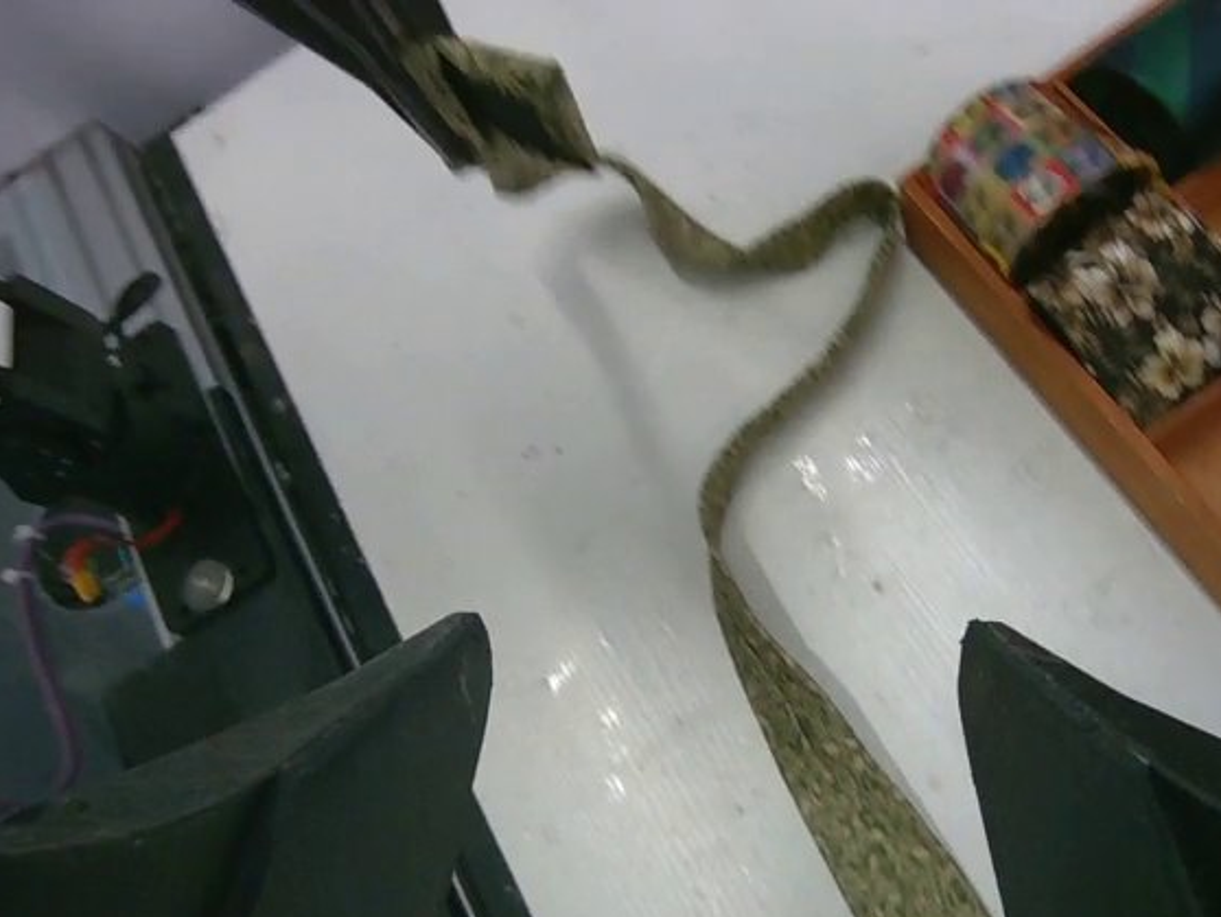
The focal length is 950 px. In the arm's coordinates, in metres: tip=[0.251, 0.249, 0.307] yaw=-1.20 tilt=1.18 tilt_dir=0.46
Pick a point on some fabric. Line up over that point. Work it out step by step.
Fabric: at (1152, 300)
Going straight down, the gripper lands at: (878, 756)
Gap right in the image ≈ 0.128 m
Gap up in the image ≈ 0.179 m
Image right, in the arm's axes = (cos(yaw), sin(yaw)) = (cos(-1.20), sin(-1.20)) = (0.362, -0.932)
Image up, in the arm's axes = (-sin(yaw), cos(yaw)) = (0.932, 0.362)
Move = gap right * image right + gap up * image up = 0.128 * (0.362, -0.932) + 0.179 * (0.932, 0.362) = (0.213, -0.054) m
Target = tip + move = (0.251, 0.249) + (0.213, -0.054) = (0.464, 0.195) m
Length of the move = sqrt(0.213^2 + (-0.054)^2) = 0.220 m
Lined up already (within 0.02 m)? 0.220 >= 0.02, so no
